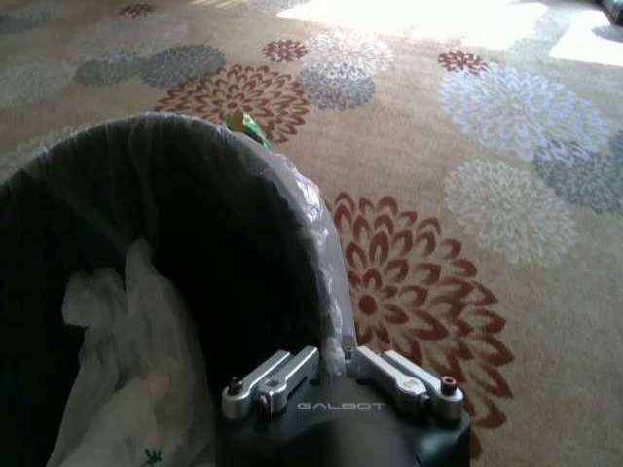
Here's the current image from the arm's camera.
### From the camera, how far is the bin near column 146, row 291? (in millimetres)
203

### If you measured straight from the spot at column 568, row 125 to the bin near column 146, row 291 with a ruler, what would you get? (in millimetres)
1385

### Estimate, in the real 3D scene, the distance from the spot at column 438, row 146 to the spot at column 412, row 305. (in millimetres)
518

### how much further is the spot at column 603, row 197 than the spot at column 412, row 305 from the cam
(in millimetres)
196

### Check if the spot at column 156, row 43 is closer to camera than the spot at column 299, row 125.
no

